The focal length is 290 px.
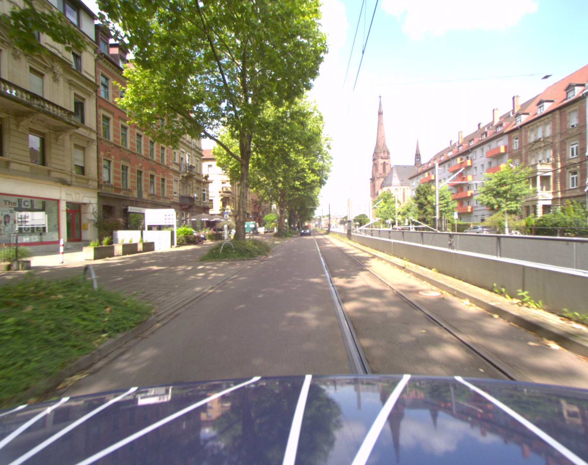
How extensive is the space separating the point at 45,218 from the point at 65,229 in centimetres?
498

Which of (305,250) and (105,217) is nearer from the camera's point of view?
(305,250)

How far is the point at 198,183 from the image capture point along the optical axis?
42.2 m

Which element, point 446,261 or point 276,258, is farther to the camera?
point 276,258

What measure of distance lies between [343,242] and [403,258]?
1543cm

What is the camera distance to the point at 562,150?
3311cm

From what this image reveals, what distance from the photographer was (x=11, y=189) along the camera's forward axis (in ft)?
53.6

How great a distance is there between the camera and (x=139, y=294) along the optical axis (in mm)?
7516

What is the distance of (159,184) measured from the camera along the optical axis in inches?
1264

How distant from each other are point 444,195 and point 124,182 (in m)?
43.1

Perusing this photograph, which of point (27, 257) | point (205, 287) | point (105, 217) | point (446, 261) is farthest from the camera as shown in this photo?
point (105, 217)

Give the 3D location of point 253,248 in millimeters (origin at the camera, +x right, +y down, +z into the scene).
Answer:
(-2083, 869, 15401)

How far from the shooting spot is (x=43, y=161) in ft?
60.9

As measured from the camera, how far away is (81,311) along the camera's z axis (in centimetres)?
439

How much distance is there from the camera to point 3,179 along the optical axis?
1594 cm

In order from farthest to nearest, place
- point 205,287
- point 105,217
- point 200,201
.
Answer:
1. point 200,201
2. point 105,217
3. point 205,287

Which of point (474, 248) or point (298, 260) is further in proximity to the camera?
point (474, 248)

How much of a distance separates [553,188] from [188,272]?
43507 mm

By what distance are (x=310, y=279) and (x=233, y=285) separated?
231 cm

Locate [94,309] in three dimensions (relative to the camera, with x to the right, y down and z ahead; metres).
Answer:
(-2.96, 1.14, 4.51)

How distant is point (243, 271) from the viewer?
452 inches

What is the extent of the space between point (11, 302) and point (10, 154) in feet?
57.8

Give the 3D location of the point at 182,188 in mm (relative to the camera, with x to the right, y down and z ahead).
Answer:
(-13997, -5574, 37824)
